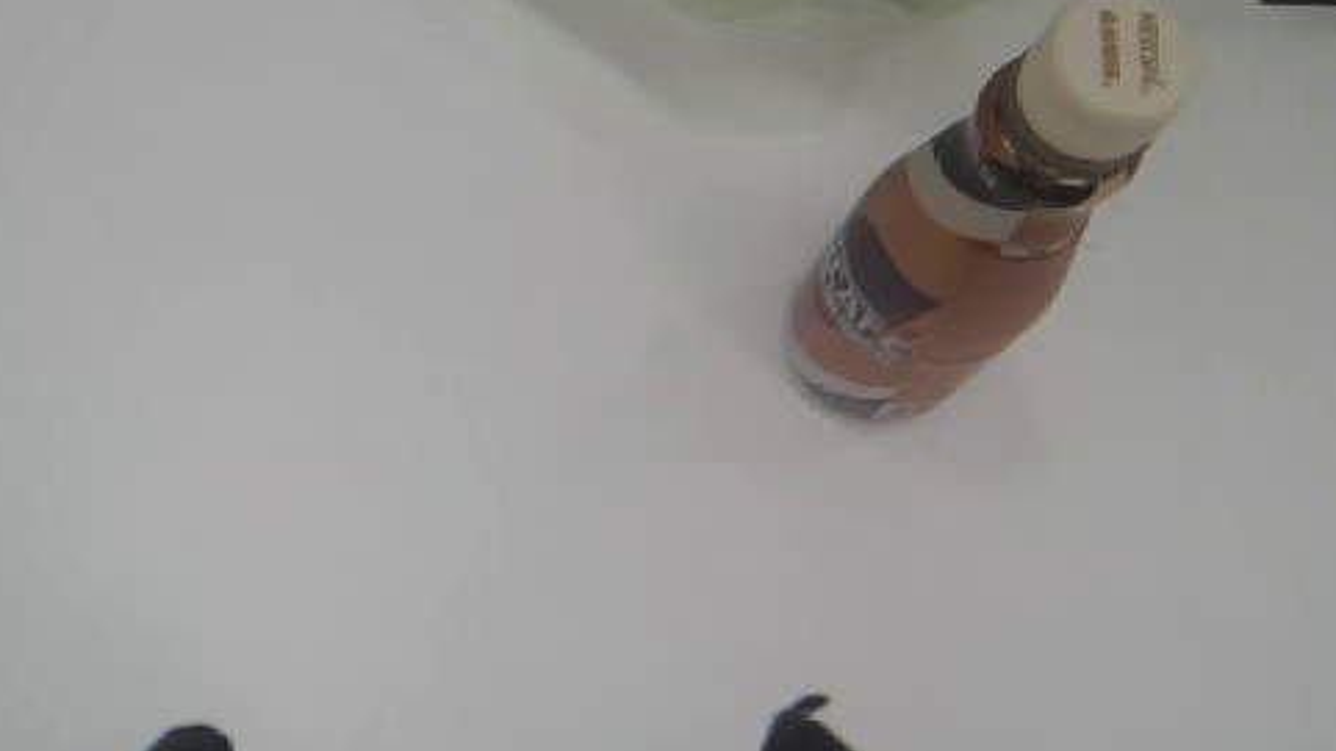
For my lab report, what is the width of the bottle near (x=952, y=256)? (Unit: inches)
1.9 in
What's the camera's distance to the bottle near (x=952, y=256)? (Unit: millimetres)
338 mm
